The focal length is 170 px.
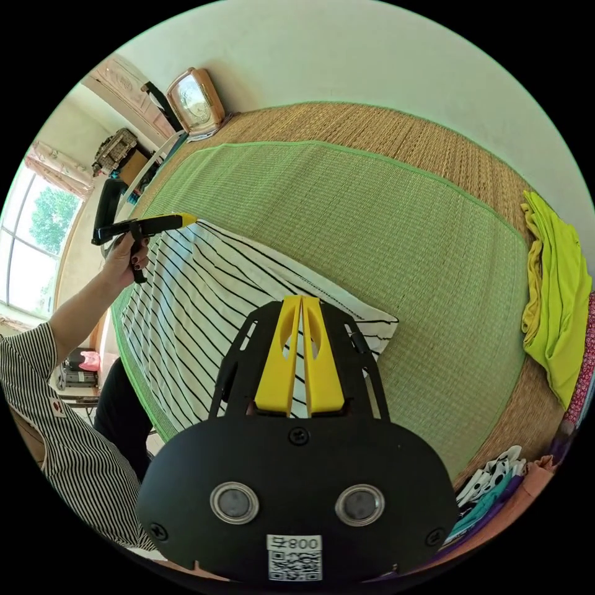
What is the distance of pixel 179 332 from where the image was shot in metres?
0.268

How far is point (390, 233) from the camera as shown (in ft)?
0.682

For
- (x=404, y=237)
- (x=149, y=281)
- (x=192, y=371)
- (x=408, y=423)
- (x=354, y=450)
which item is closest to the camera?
(x=354, y=450)

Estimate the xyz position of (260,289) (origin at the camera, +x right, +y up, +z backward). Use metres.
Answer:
(-0.054, 0.019, -0.235)

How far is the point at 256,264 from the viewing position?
0.245m

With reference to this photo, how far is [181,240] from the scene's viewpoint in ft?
1.065

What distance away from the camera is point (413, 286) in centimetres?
18.7

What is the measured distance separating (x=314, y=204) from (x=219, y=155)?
1.406 ft

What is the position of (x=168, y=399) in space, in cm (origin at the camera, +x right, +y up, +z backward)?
(-24.4, -18.0, -23.9)

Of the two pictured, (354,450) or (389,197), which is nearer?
(354,450)

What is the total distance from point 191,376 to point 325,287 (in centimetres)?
25.8

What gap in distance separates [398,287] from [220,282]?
0.257m

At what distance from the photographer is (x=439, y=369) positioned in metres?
0.160

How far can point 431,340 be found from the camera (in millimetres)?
171

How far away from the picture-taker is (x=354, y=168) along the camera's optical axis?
242 millimetres

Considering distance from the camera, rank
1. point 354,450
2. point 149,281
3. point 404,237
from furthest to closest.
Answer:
point 149,281 → point 404,237 → point 354,450

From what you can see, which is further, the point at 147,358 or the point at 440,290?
the point at 147,358

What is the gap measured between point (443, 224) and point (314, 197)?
0.675 feet

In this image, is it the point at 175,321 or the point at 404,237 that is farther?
the point at 175,321

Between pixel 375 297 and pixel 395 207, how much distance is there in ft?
0.470

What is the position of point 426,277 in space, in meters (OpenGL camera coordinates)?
(0.161, 0.032, -0.184)

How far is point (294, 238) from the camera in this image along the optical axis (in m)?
0.248

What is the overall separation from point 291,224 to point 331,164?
5.89 inches
